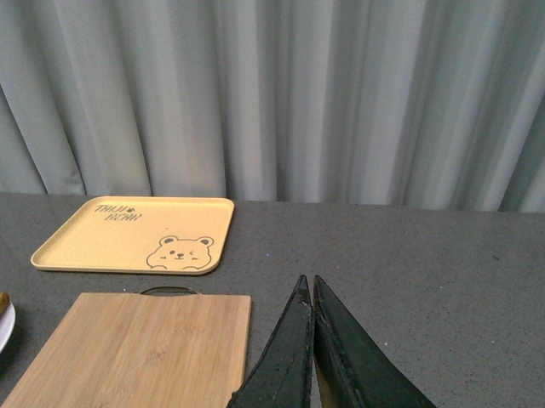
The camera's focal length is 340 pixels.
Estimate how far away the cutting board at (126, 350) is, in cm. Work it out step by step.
Real span ≈ 23.5 cm
Edge pixels: (41, 350), (245, 350)
Span in the image = 245 - 41 = 204 px
Distance from the camera = focal length × real span / span in the image = 340 × 23.5 / 204 = 39.2 cm
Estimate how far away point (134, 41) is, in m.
0.577
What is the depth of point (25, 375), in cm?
36.2
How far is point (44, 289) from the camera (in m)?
0.499
